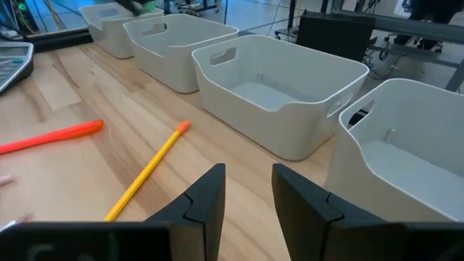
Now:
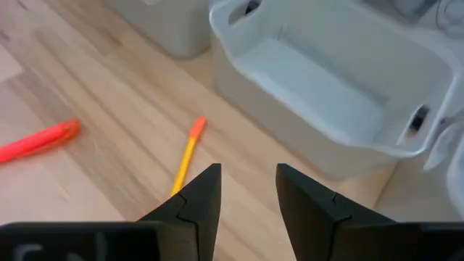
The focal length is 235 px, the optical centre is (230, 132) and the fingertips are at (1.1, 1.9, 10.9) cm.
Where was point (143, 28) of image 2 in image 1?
[161, 78]
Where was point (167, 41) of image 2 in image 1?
[173, 82]
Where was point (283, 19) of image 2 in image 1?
[260, 66]
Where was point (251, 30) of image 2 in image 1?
[232, 71]
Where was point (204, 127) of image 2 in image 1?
[188, 128]
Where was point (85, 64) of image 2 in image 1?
[119, 97]
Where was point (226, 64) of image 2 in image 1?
[205, 83]
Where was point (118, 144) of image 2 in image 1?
[125, 135]
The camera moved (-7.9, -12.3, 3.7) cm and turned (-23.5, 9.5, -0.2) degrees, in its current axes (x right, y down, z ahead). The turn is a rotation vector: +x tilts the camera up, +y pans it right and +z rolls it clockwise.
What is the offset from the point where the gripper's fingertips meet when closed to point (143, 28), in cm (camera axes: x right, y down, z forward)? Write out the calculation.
Match in image 1: (161, 78)
Lens distortion: small
Corrected for the turn = (161, 78) rotated by (23.5, -9.5, 0.2) degrees = (95, -52)
Parallax in y = -52 - 28 = -80 px
Pixels from centre = -52 - 132 = -184 px
Depth = (focal length * move down - pixels from centre * move ahead) / parallax = (235 * (-12.3) - (-184) * 3.7) / (-80) = (-2890.5 - (-680.8)) / (-80) = -2209.7 / (-80) = 27.6 cm
Right of the camera = (x - centre x) * depth / focal length = (143 - 230) * 27.6 / 235 = -10.2 cm
Down from the camera = (y - centre y) * depth / focal length = (28 - 132) * 27.6 / 235 = -12.2 cm
From the fingertips = (right, down, depth) - fingertips = (-10.2, -12.2, 27.6) - (1.1, 1.9, 10.9) = (-11.3, -14.1, 16.7) cm
Between the fingers? no
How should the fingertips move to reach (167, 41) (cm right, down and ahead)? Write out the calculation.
Match in image 1: (173, 82)
Lens distortion: small
Corrected for the turn = (173, 82) rotated by (23.5, -9.5, 0.2) degrees = (112, -44)
Parallax in y = -44 - 41 = -85 px
Pixels from centre = -44 - 132 = -176 px
Depth = (focal length * move down - pixels from centre * move ahead) / parallax = (235 * (-12.3) - (-176) * 3.7) / (-85) = (-2890.5 - (-651.2)) / (-85) = -2239.3 / (-85) = 26.3 cm
Right of the camera = (x - centre x) * depth / focal length = (167 - 230) * 26.3 / 235 = -7.1 cm
Down from the camera = (y - centre y) * depth / focal length = (41 - 132) * 26.3 / 235 = -10.2 cm
From the fingertips = (right, down, depth) - fingertips = (-7.1, -10.2, 26.3) - (1.1, 1.9, 10.9) = (-8.2, -12.1, 15.4) cm
Between the fingers? no
